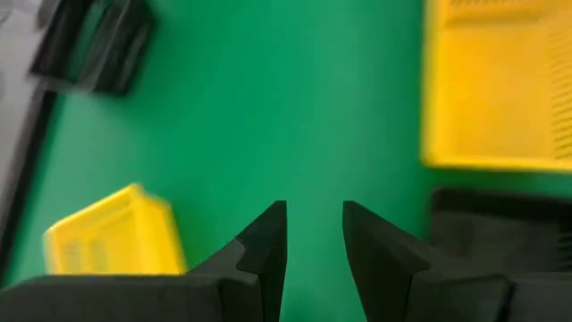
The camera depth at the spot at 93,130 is 377 mm.
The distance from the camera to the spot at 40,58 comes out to 354 mm.
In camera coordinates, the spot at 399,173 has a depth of 270 mm.
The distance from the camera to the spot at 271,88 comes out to 321 mm.
